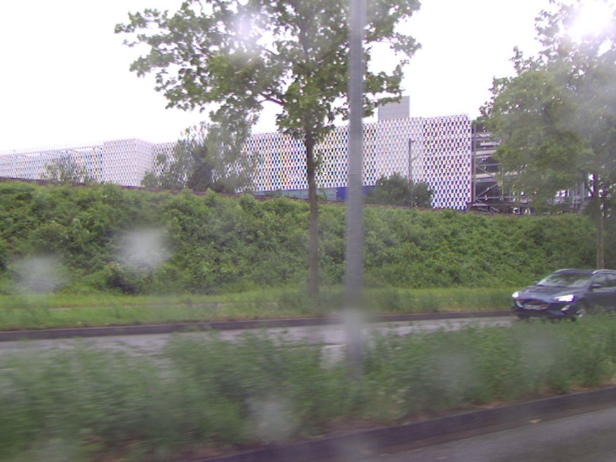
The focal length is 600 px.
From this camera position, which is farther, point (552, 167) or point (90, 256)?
point (90, 256)

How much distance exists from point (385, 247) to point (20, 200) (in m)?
21.3

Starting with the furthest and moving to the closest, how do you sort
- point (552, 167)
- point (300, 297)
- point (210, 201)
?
point (210, 201) → point (552, 167) → point (300, 297)

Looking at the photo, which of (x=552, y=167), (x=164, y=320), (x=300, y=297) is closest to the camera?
(x=164, y=320)

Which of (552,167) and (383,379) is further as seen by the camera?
(552,167)

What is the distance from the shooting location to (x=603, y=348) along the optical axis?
8.17 metres

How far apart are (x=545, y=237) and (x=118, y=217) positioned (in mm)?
37221

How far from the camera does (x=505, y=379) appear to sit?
6411 millimetres

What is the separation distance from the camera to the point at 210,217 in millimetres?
33344

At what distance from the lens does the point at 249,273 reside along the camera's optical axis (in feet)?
98.8

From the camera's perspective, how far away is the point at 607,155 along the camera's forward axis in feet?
87.5

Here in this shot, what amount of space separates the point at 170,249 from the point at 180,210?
397 centimetres

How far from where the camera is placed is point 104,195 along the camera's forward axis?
30943 millimetres

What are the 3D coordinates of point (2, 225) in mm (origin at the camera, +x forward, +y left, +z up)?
(26010, 14114, 295)

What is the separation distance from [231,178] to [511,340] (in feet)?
221

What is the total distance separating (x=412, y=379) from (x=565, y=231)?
2119 inches

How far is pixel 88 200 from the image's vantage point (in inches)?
1188

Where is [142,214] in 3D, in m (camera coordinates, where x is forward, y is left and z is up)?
(30.93, 8.81, 0.88)

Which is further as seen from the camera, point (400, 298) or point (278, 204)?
point (278, 204)

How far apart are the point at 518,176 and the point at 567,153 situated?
6.01 metres

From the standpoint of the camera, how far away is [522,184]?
96.2ft

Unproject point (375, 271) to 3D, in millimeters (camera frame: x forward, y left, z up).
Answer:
(35377, -3796, -2238)

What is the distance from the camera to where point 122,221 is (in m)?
30.1
